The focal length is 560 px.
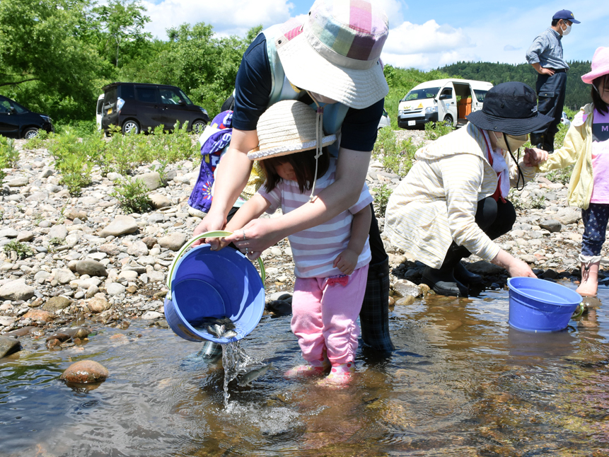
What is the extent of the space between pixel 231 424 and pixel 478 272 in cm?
286

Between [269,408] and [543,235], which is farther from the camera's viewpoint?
[543,235]

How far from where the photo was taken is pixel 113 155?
6623 mm

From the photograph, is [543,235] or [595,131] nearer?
[595,131]

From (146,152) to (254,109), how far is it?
4980 mm

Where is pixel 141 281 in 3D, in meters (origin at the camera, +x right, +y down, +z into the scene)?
(-1.16, 0.38, 3.96)

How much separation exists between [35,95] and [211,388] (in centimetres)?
2264

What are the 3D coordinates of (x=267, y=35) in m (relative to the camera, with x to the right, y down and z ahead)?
(-0.13, -0.70, 2.00)

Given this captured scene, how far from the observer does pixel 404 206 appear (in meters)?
3.73

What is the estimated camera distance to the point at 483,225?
369cm

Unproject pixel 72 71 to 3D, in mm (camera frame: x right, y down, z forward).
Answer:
(-8841, -5970, 21139)

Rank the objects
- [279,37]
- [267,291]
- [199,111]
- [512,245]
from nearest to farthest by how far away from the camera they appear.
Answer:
[279,37]
[267,291]
[512,245]
[199,111]

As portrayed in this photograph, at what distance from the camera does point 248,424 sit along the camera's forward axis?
2143 mm

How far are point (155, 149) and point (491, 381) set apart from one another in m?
5.44

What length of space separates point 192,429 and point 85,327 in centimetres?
153

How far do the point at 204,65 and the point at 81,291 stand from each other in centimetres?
2242

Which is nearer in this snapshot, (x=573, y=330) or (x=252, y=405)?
(x=252, y=405)

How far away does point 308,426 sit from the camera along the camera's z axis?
2097 millimetres

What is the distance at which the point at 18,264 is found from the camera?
4.04 meters

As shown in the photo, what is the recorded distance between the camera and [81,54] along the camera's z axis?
836 inches

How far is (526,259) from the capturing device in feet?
14.9

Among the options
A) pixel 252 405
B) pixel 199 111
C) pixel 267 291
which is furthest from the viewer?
pixel 199 111

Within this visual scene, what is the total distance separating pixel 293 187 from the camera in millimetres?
2268
